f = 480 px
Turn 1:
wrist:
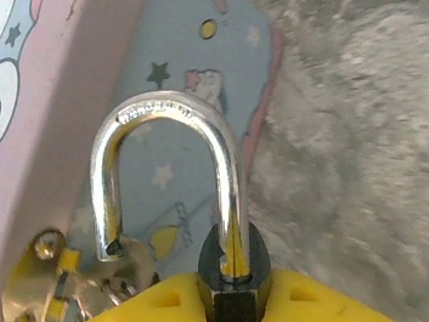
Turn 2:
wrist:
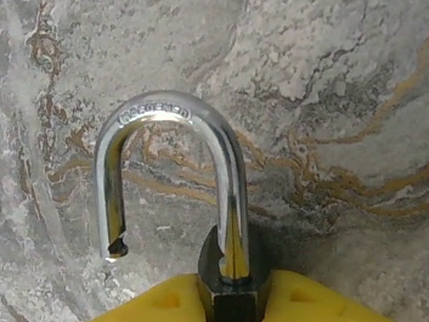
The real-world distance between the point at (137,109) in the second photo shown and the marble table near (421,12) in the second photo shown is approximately 49mm.
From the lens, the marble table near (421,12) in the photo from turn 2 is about 76mm away.
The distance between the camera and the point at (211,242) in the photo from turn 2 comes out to 91mm.
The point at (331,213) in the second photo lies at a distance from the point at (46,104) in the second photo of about 79mm.
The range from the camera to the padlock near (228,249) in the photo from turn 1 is 79mm.
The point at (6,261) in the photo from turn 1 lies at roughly 93mm from the camera.
